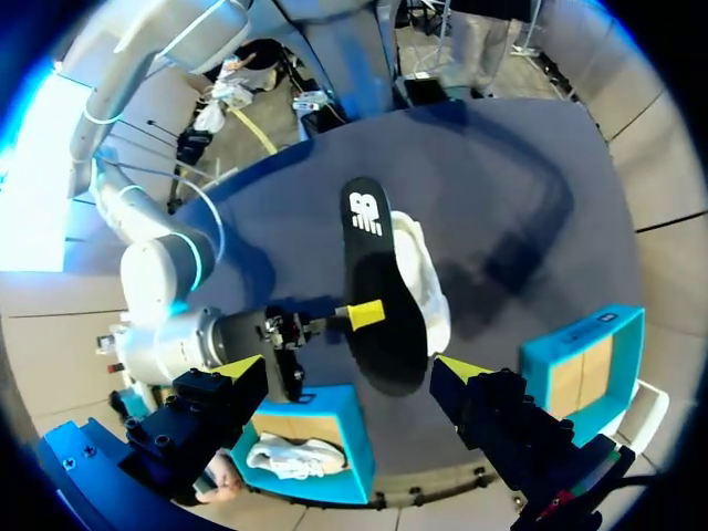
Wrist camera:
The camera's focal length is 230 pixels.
The distance between the lens and the shoe at pixel [426, 282] is 0.397 m.
The vector from point [268, 138] to the insole at pixel [375, 294] has a length of 1.784 m.
The depth of the insole at pixel [375, 294] is 0.250 m.
As for point [268, 138] and point [502, 212], the farther away is point [268, 138].
The actual distance between point [512, 179] and the shoe at pixel [426, 282] is close to 0.349 m.
Given point [285, 424] and point [512, 179], the farther one from the lens is point [285, 424].
